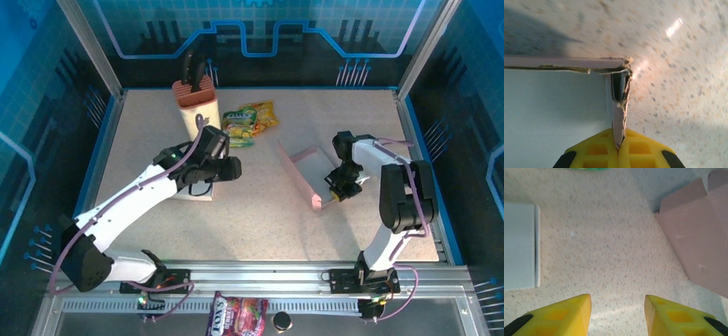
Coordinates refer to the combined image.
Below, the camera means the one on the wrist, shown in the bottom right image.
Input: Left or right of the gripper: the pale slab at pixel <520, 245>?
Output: Left.
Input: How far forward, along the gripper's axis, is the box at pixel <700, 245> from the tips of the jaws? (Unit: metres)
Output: About 0.157 m.
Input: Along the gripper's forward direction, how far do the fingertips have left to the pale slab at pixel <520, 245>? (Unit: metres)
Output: About 0.114 m.
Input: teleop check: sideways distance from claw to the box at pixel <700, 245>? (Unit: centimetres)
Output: Right 14.8 cm.
